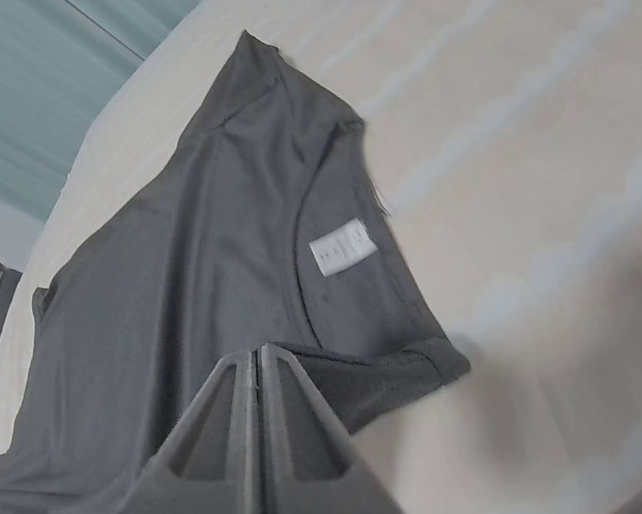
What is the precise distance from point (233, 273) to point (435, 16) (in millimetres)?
240

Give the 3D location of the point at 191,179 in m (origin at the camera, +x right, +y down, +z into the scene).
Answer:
(-0.125, -0.073, 0.297)

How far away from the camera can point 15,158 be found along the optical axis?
1411 mm

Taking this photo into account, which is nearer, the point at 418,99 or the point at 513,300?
the point at 513,300

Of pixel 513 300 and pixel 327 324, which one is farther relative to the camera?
pixel 327 324

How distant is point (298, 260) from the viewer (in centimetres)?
19.9

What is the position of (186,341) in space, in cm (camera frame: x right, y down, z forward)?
(-9.2, 6.3, 22.4)

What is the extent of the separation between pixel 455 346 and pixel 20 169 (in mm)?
2422

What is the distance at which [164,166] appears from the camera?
0.377 meters

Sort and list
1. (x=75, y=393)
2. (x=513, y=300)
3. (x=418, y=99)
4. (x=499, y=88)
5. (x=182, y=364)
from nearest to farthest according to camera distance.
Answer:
(x=513, y=300)
(x=499, y=88)
(x=418, y=99)
(x=182, y=364)
(x=75, y=393)

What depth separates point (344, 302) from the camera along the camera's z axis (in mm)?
172

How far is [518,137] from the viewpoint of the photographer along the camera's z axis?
0.147m

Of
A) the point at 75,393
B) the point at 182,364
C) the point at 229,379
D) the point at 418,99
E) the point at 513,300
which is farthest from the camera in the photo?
the point at 75,393

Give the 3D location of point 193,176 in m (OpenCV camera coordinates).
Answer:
(-0.124, -0.077, 0.299)

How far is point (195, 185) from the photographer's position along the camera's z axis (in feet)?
0.961

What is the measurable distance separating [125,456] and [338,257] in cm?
21.6

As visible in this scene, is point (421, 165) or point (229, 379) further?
point (421, 165)

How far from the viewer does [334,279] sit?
18.1 cm

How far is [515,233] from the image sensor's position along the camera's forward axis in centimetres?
13.8

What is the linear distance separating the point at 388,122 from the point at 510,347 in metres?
0.142

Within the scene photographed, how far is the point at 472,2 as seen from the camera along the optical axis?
0.186 meters

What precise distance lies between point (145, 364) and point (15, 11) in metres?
1.744

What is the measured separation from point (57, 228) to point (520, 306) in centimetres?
91.1
